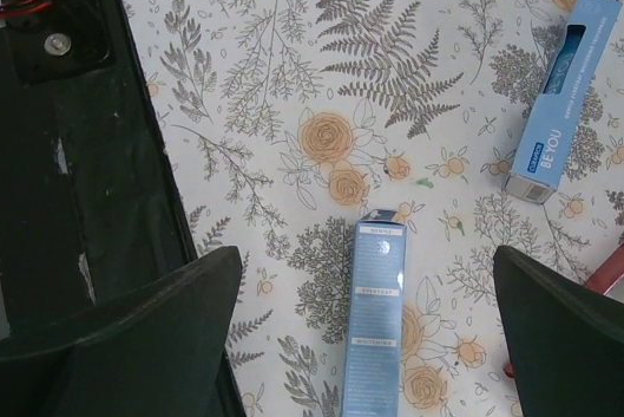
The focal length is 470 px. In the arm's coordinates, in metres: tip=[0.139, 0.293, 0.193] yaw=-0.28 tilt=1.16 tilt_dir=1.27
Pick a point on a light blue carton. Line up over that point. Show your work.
Light blue carton: pixel (543, 150)
Where the gripper would land: (357, 294)
Error right in the image ≈ 0.123 m
Error up in the image ≈ 0.096 m
Image right, in the arm's axes = (cos(yaw), sin(yaw)) = (cos(-0.28), sin(-0.28)) = (0.961, -0.276)
Image up, in the arm's axes = (-sin(yaw), cos(yaw)) = (0.276, 0.961)
Move = error right * image right + error up * image up = 0.123 * (0.961, -0.276) + 0.096 * (0.276, 0.961) = (0.145, 0.058) m
Goal = tip + move = (0.139, 0.293) + (0.145, 0.058) = (0.284, 0.351) m
Length of the move = sqrt(0.145^2 + 0.058^2) = 0.156 m
Lined up to begin with (within 0.02 m)? 0.156 >= 0.02, so no
